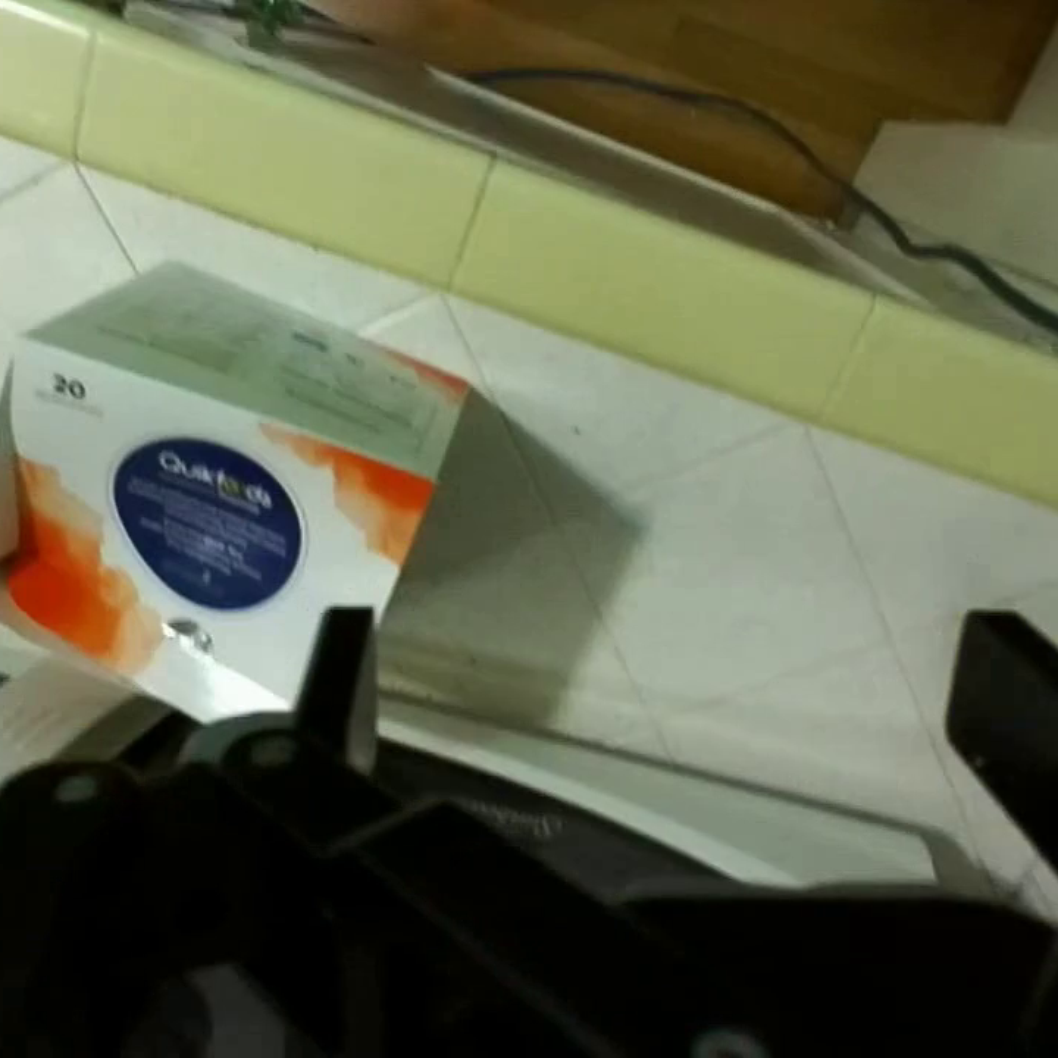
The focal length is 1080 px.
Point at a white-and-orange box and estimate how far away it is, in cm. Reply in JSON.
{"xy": [204, 487], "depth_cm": 33.8}
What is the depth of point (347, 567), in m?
0.338
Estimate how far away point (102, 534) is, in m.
0.360
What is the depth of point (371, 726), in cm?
15.3
